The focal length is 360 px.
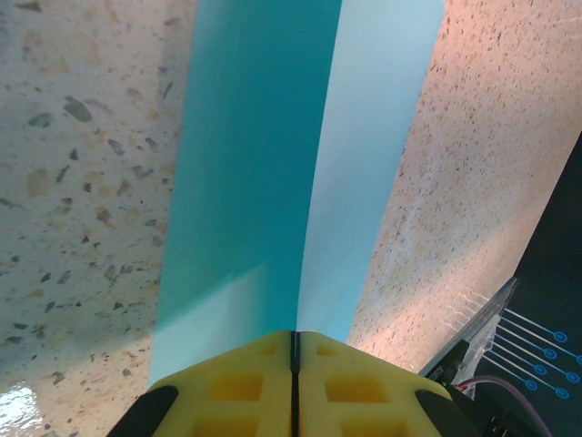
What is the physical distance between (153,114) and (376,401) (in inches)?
2.80

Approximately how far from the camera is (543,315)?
1.867 feet

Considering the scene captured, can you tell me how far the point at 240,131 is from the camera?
0.289 ft

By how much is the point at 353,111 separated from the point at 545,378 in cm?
67.9

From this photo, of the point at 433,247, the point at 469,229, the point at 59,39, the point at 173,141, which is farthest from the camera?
the point at 469,229

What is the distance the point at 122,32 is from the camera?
0.206 feet

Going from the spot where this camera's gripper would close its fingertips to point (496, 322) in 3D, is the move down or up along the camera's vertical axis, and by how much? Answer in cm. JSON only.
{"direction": "down", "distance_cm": 14.8}

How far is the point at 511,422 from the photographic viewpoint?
0.335 metres

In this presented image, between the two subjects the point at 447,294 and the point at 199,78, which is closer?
the point at 199,78

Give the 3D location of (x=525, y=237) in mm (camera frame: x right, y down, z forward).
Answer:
(323, 26, 483)

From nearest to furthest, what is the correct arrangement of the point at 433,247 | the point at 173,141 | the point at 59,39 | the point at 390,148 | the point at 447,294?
1. the point at 59,39
2. the point at 173,141
3. the point at 390,148
4. the point at 433,247
5. the point at 447,294

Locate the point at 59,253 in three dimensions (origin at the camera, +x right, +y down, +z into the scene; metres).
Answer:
(-0.046, 0.007, 0.070)

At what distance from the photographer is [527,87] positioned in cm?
23.4

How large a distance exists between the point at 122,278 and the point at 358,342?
15.5cm

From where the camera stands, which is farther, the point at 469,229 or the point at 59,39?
the point at 469,229

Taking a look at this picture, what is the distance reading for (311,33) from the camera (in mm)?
90

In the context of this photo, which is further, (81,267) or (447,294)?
(447,294)

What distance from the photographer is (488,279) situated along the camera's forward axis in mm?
413

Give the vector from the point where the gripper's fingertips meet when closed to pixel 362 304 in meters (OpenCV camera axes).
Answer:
(0.036, 0.011, 0.093)

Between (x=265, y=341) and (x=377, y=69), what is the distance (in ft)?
0.298

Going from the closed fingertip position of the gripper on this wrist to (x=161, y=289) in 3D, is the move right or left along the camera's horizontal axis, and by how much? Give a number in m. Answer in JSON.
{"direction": "left", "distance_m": 0.035}

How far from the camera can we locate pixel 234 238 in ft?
0.334

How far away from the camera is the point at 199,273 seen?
0.098 metres

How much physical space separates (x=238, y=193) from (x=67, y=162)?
0.136 ft

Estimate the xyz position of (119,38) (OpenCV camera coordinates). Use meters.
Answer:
(-0.031, -0.032, 0.063)

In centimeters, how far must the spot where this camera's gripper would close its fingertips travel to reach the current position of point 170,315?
3.5

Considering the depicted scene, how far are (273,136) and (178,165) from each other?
28 millimetres
